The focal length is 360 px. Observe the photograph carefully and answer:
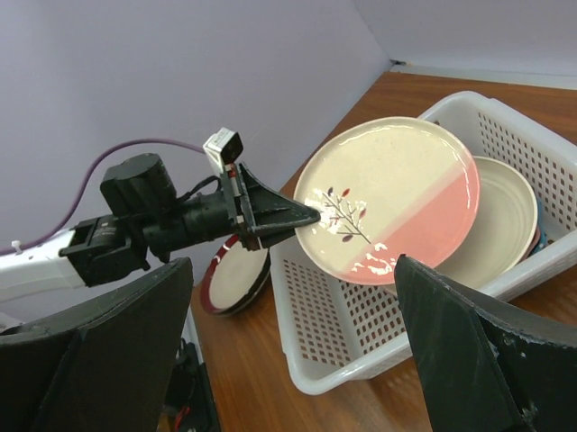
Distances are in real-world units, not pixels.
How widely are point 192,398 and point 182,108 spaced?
0.550m

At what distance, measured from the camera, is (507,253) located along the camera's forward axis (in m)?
0.359

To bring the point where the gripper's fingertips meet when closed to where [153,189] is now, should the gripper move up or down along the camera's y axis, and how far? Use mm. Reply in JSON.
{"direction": "up", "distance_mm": 52}

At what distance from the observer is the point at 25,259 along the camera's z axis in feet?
1.294

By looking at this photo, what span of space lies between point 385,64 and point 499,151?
0.512 m

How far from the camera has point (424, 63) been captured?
741mm

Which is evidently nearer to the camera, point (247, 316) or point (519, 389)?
point (519, 389)

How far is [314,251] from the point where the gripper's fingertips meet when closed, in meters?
0.260

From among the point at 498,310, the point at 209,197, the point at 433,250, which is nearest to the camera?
the point at 498,310

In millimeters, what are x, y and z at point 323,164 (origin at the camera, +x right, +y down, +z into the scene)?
(35, -73, 454)

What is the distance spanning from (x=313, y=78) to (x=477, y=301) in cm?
77.8

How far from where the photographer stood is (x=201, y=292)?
0.745m

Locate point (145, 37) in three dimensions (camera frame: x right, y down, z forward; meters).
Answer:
(-0.275, -0.338, 0.643)

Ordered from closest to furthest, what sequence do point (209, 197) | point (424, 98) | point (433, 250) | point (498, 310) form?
1. point (498, 310)
2. point (433, 250)
3. point (209, 197)
4. point (424, 98)

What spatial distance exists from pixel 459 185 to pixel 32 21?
70.4 centimetres

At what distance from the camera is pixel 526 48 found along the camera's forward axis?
1.691 feet

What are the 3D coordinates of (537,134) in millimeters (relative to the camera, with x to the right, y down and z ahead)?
(234, -84, 339)

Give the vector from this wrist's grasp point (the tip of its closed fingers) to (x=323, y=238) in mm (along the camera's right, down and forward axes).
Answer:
(33, 2, 264)

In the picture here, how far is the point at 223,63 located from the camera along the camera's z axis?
710mm

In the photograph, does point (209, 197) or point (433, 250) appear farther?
point (209, 197)

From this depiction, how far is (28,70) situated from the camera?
60.1cm

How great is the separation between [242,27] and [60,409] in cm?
75.8

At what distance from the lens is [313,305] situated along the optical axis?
0.484 metres

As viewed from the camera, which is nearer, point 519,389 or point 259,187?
point 519,389

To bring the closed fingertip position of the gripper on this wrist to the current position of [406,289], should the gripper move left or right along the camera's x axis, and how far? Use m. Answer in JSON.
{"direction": "right", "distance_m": 0.043}

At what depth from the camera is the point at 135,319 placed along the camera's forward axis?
9.7 centimetres

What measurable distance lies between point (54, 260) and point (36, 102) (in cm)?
39.6
